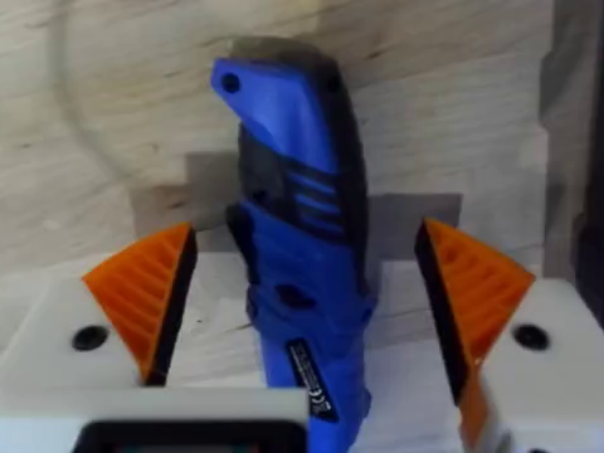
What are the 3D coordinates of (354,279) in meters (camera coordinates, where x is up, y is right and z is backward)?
(-0.022, 0.021, -0.186)

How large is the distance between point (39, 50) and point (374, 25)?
0.129 m

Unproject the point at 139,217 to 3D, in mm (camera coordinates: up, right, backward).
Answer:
(4, -75, -211)

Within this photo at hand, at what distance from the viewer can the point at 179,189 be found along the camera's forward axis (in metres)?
0.204

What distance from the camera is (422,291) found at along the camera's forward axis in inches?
9.13

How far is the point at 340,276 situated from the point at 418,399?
12.8cm

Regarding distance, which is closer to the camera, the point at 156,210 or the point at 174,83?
the point at 174,83

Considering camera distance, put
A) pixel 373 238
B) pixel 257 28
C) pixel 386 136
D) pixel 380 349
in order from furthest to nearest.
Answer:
pixel 380 349 → pixel 373 238 → pixel 386 136 → pixel 257 28

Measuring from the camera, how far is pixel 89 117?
18.9cm

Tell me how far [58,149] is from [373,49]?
137 millimetres

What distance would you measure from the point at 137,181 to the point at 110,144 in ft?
0.064

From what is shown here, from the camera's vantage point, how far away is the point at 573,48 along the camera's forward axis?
0.587 feet

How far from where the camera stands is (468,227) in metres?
0.215

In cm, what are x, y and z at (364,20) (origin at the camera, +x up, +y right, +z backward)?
(7.8, 2.4, -17.3)

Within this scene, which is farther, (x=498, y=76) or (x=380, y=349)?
(x=380, y=349)

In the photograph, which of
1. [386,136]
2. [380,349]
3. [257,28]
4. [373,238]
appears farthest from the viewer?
[380,349]

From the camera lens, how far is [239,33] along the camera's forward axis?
6.87 inches

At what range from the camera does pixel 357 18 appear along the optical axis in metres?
0.173

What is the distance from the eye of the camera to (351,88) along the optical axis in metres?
0.185

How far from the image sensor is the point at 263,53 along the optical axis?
0.584ft

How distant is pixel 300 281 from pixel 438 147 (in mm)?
83

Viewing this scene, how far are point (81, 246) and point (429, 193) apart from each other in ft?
0.538
